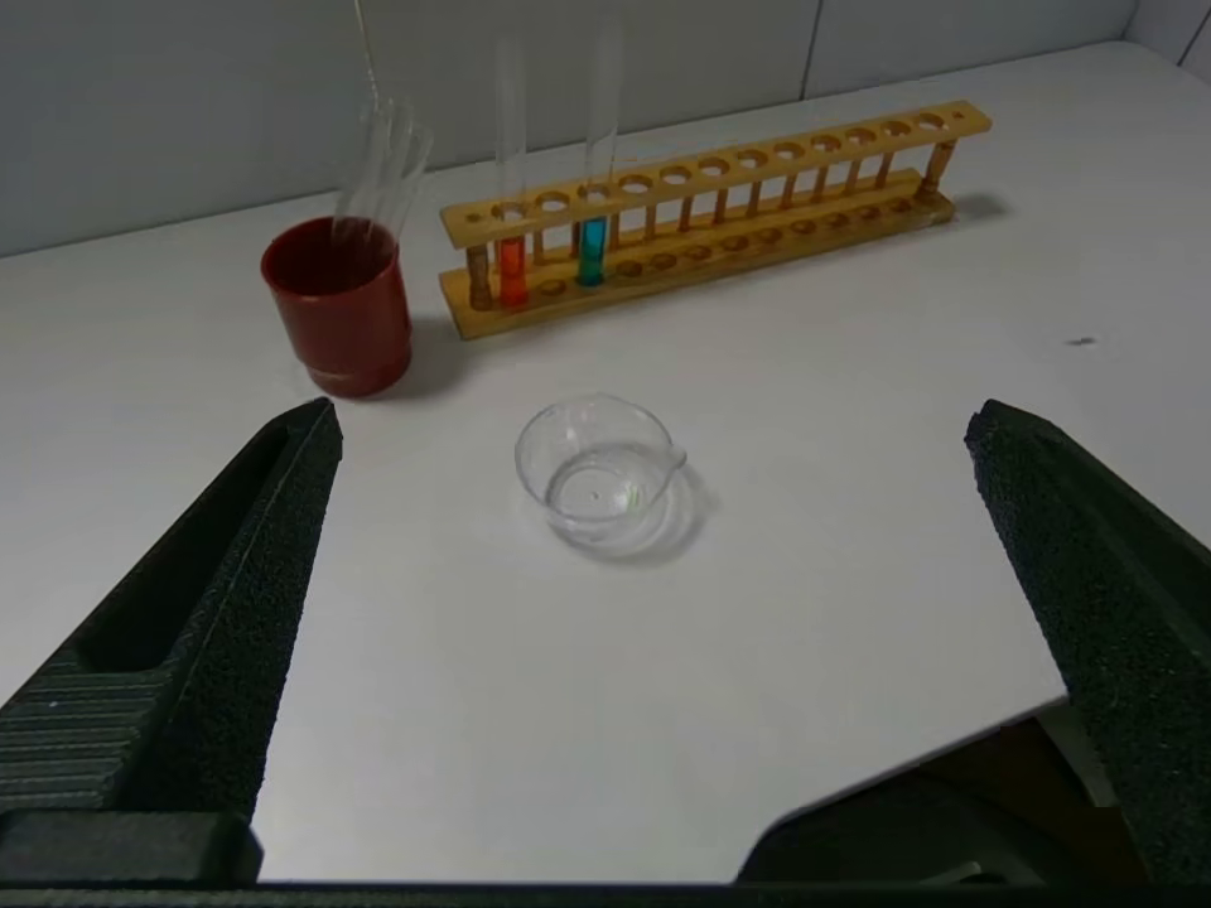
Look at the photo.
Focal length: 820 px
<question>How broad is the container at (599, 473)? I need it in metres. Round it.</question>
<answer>Just about 0.09 metres.</answer>
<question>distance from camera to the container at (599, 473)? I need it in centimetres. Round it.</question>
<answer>48 centimetres from the camera.</answer>
